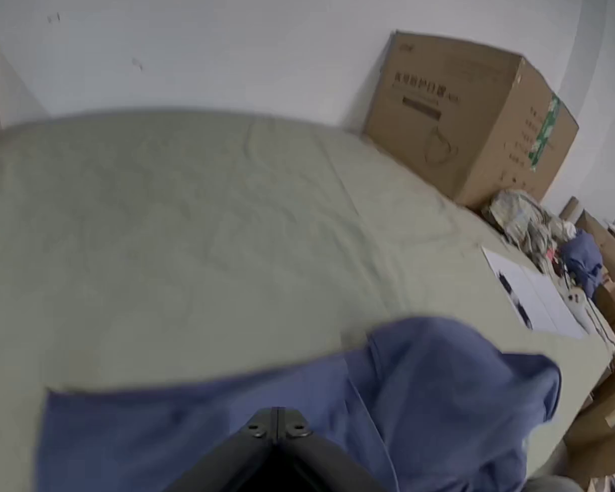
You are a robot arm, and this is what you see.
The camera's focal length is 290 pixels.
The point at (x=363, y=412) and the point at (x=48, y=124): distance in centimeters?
Going straight from the point at (x=363, y=412) to the point at (x=48, y=124) covers 114.9 cm.
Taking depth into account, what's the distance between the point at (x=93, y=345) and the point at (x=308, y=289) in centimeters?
Going straight from the point at (x=93, y=345) to the point at (x=308, y=289) covers 22.2 cm.
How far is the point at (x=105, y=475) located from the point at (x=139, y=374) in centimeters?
As the crow flies, the point at (x=105, y=475) to the point at (x=139, y=374) is 8.4 cm.
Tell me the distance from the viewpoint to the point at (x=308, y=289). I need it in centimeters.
From where the picture was taken, the point at (x=308, y=289) is about 30.8 cm away.
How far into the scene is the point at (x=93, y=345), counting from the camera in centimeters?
Along the camera's viewing axis, the point at (x=93, y=345) is 18.1 cm out.
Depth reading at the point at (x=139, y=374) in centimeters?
From the viewpoint of this photo, the point at (x=139, y=374) is 17.8 cm away.
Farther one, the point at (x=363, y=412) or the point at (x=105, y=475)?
Comparing the point at (x=363, y=412) with the point at (x=105, y=475), the object at greater depth is the point at (x=363, y=412).
